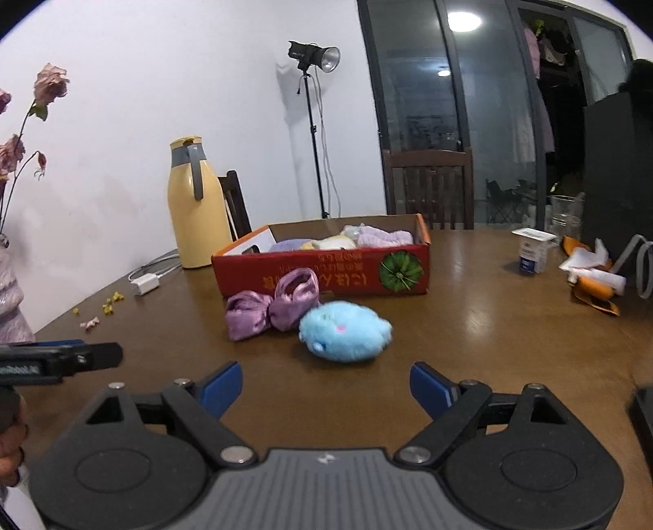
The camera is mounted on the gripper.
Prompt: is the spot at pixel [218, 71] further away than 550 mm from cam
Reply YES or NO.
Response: YES

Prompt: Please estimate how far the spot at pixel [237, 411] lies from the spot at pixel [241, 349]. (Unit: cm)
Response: Approximately 10.3 cm.

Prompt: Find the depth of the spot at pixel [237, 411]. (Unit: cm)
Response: The spot at pixel [237, 411] sits about 24.3 cm away.

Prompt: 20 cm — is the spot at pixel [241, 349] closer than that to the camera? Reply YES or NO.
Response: NO

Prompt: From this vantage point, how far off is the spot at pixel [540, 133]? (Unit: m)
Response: It's roughly 1.493 m from the lens.

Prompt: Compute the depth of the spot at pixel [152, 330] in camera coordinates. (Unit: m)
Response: Around 0.405 m.

